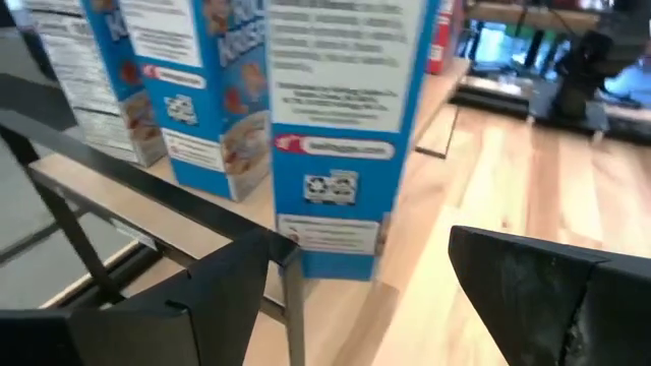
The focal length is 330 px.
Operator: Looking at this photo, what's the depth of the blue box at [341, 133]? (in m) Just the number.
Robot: 0.098
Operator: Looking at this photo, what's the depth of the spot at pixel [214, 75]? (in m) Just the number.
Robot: 0.138
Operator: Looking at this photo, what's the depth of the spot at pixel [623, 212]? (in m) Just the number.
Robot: 0.415
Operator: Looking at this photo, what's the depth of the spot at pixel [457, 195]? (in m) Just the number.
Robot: 0.438
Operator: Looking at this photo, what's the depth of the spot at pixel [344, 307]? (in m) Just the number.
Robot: 0.302
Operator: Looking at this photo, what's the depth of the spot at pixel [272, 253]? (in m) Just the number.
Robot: 0.117
